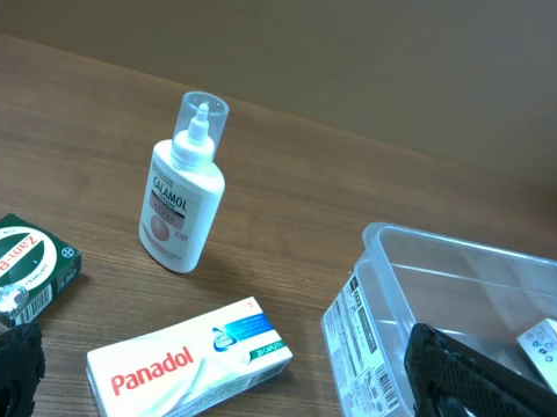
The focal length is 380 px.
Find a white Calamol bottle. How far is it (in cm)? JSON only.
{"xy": [186, 184], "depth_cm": 24.9}
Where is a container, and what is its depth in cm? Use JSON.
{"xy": [479, 290], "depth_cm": 27.9}
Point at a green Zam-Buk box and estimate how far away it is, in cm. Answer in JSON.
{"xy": [2, 277], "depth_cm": 23.0}
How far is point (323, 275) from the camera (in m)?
0.354
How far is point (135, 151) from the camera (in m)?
0.420
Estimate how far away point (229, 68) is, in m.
0.577
